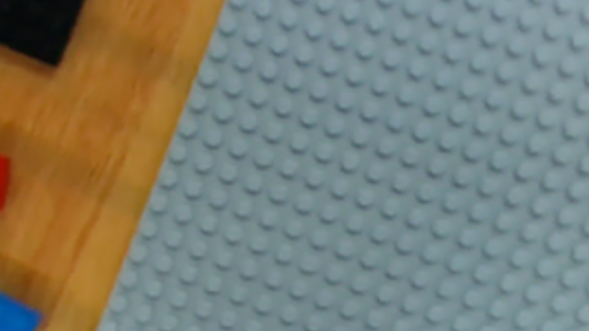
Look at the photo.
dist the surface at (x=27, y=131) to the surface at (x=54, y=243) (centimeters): 3.4
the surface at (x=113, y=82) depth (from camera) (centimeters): 29.6
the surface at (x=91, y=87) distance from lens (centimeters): 29.5
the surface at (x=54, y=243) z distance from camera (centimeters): 29.2
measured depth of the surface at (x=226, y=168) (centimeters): 29.4
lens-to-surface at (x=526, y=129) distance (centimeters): 30.0
